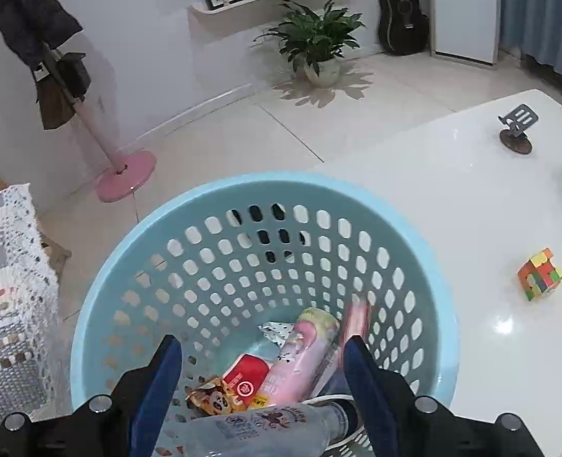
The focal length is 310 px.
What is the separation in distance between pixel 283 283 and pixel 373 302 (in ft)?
0.360

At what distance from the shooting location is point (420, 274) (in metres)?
0.178

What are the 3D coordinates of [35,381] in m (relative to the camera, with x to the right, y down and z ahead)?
(-0.168, 0.099, 0.146)

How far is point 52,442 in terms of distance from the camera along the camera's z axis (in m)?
0.052

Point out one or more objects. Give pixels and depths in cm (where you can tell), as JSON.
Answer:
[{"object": "light blue perforated basket", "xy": [266, 186], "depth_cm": 25.2}, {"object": "phone stand", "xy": [518, 127]}, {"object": "colour cube", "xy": [541, 275]}, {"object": "tiger card box", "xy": [355, 323], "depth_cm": 28.5}, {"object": "pink bottle", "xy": [302, 359], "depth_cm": 31.3}, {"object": "red packet", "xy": [246, 379], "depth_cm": 35.7}]

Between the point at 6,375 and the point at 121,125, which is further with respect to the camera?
the point at 121,125

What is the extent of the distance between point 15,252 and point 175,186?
117.7cm

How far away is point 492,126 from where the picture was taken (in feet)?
2.006

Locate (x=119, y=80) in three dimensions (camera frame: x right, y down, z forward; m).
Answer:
(-0.795, -0.776, 1.311)

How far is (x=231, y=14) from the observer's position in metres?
1.331

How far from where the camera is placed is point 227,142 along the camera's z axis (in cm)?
143.8

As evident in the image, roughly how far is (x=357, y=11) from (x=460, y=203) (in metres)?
1.678

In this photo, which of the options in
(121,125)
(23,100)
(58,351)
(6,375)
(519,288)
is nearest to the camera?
(6,375)

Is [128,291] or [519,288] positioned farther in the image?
[519,288]

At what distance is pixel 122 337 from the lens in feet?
0.750

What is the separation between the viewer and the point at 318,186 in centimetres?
23.6

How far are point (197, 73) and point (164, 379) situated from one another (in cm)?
169.9

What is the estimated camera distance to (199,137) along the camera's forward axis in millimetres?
1527
